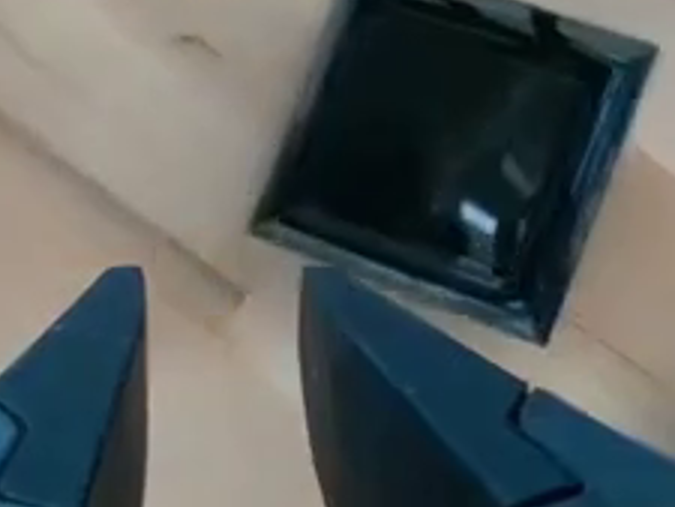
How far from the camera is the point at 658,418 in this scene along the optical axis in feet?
0.720

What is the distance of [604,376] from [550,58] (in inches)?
2.63

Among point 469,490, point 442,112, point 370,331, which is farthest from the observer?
point 442,112

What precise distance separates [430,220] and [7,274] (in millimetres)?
96

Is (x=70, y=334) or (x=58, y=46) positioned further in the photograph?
(x=58, y=46)

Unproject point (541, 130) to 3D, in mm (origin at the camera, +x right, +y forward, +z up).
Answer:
(41, 209, 26)

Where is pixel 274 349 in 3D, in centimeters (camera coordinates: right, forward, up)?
(-1.5, 22.0, -2.1)

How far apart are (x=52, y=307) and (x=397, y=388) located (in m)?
0.156

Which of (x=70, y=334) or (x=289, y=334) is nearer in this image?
(x=70, y=334)

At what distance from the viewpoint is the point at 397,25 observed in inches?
8.16

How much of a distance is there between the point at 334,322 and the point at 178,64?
13.7 cm

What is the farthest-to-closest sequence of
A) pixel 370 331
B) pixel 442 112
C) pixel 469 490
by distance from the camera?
pixel 442 112 → pixel 370 331 → pixel 469 490

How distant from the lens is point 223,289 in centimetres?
22.0

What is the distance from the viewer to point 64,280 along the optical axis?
0.723 ft

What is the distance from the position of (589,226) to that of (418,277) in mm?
35

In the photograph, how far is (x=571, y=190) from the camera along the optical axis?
0.207m

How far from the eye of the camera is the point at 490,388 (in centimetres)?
8.2

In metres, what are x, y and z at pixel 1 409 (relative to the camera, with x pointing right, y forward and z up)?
(-0.025, 0.070, -0.012)

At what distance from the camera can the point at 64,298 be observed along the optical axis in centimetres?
22.1

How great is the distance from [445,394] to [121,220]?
0.152 metres

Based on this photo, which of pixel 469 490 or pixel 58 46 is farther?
pixel 58 46

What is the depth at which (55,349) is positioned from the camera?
0.269ft

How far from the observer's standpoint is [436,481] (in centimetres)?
7.6
